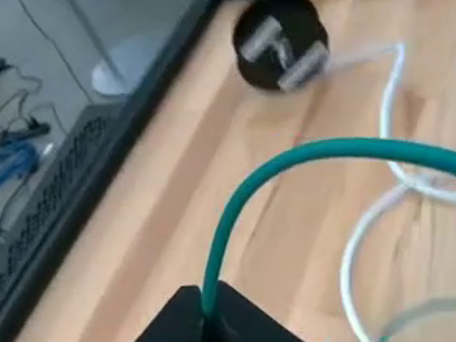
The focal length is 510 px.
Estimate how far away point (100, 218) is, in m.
0.402
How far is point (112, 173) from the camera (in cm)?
42.3
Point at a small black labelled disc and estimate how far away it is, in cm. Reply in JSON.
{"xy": [277, 36], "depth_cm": 36.3}
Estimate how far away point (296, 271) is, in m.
0.299
